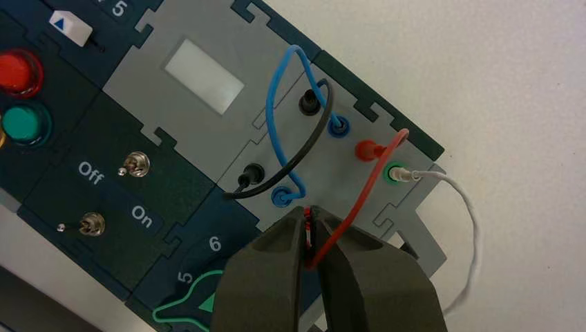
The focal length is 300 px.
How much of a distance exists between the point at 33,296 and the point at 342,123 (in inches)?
14.16

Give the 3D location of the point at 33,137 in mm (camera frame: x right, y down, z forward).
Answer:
(-169, -19, 191)

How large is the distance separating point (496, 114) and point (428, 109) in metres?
0.060

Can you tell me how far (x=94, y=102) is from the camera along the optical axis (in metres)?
0.191

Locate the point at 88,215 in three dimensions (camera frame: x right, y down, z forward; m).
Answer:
(-0.136, 0.033, 0.196)

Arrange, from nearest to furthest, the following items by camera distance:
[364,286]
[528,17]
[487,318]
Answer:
[364,286]
[528,17]
[487,318]

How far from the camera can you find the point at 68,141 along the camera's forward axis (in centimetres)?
19.5

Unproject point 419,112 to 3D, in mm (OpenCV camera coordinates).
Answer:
(114, -49, 261)

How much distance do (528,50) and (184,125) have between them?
290mm

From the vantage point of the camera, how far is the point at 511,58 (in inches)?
9.94

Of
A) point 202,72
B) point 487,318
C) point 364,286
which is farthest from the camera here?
point 487,318

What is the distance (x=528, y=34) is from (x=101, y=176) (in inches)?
14.02

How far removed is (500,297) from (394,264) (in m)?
0.287

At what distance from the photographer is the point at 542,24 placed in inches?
9.79

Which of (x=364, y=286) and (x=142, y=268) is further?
(x=142, y=268)

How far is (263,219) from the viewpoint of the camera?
7.49 inches

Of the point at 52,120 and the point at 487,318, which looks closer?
the point at 52,120

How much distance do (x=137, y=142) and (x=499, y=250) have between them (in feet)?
1.040

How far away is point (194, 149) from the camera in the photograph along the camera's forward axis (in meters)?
0.189

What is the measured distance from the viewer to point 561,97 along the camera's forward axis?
0.830 feet

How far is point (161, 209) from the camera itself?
194 mm

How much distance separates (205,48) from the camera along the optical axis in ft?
0.604

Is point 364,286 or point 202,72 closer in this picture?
point 364,286
